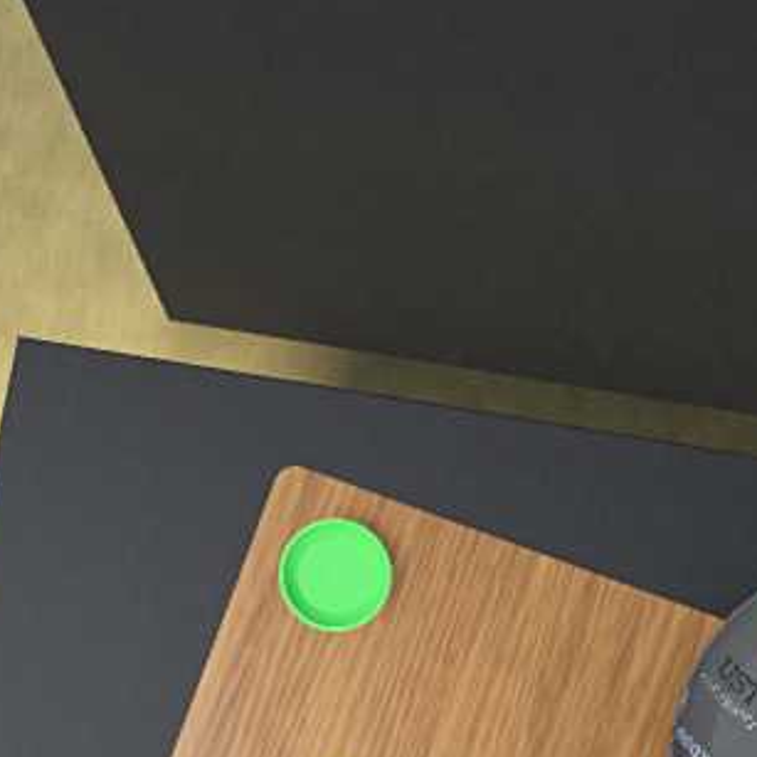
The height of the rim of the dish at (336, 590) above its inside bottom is 0.4 inches.
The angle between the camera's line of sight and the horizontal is 77 deg.
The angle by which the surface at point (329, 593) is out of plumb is 90 deg.
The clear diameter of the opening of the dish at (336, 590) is 2.4 inches.
